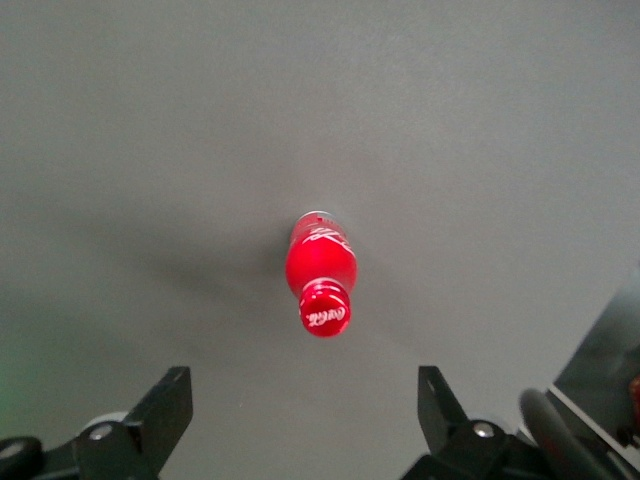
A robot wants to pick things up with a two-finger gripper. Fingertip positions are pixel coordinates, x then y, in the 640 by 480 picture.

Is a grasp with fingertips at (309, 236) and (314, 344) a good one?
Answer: Yes

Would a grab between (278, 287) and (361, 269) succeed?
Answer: Yes

